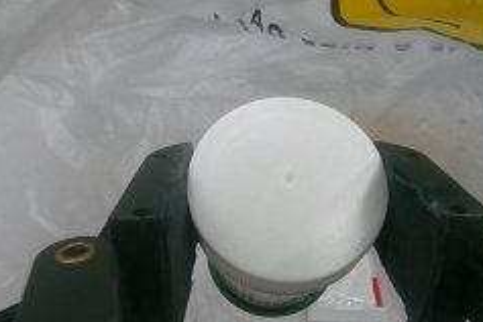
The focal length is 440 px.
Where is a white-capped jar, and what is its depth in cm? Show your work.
Pixel: (290, 202)
Edges: (230, 111), (341, 277)
Size in pixels = √((341 - 230)² + (277 - 111)²) = 200 px
True size ≈ 3.8 cm
Depth = focal length · true size / size in pixels = 440 · 3.8 / 200 = 8.4 cm
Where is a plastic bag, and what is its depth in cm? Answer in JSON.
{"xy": [33, 86], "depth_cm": 29.1}
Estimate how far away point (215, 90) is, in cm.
29.0
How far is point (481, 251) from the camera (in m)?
0.066
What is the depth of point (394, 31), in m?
0.263
